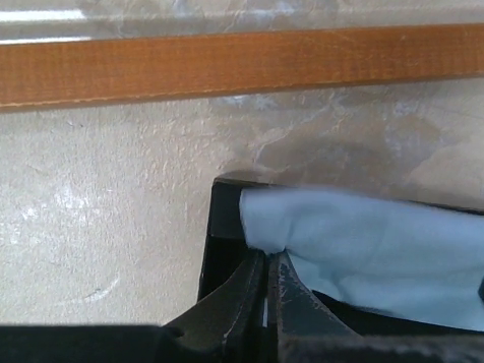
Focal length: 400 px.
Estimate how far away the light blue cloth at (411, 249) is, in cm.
17.0
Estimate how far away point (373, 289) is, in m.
0.17
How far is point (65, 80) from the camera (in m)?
0.12
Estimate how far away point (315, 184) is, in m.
0.17
